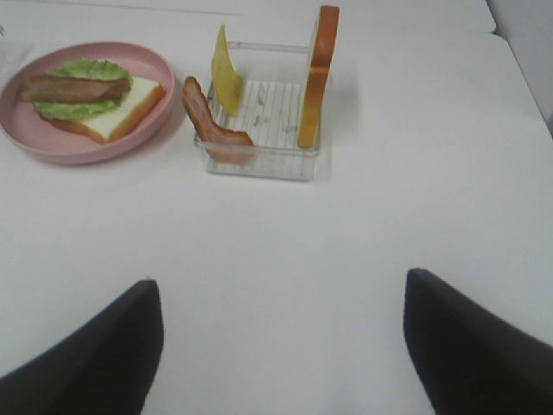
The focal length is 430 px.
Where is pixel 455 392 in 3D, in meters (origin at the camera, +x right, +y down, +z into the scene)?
(0.038, 0.043, 0.093)

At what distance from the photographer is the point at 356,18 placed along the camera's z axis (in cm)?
68.4

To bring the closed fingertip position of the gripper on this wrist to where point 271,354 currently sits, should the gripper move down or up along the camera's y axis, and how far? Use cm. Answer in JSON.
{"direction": "down", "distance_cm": 10.0}

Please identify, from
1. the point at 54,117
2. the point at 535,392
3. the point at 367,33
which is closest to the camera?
the point at 535,392

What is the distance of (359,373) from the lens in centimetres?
34.2

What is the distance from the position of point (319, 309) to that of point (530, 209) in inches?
9.79

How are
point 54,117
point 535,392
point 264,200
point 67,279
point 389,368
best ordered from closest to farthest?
point 535,392 < point 389,368 < point 67,279 < point 264,200 < point 54,117

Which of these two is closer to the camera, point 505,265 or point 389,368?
point 389,368

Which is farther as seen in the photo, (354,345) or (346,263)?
(346,263)

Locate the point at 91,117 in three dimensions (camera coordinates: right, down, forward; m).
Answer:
(-0.210, -0.084, 0.491)

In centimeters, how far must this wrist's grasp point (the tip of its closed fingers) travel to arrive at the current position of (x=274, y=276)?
27.7

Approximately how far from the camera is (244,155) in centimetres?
44.9

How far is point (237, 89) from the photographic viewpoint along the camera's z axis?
0.56 metres

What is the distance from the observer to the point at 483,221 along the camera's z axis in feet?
1.43

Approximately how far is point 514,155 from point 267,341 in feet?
1.16

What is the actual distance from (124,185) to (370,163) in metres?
0.27

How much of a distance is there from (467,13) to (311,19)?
0.828 feet

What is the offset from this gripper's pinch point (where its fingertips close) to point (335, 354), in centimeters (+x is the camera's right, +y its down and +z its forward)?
(4.7, 10.0, 23.0)

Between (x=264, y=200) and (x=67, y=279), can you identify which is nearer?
(x=67, y=279)

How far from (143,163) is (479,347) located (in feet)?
1.46

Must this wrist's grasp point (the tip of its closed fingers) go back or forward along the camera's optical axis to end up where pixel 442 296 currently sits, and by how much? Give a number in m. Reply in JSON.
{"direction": "back", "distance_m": 0.021}

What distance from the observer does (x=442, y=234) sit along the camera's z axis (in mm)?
426

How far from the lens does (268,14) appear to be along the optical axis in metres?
0.69

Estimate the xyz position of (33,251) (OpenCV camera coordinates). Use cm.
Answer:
(-22.7, 5.5, 40.7)

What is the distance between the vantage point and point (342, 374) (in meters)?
0.34

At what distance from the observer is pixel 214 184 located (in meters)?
0.46

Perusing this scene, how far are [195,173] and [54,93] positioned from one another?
0.20 meters
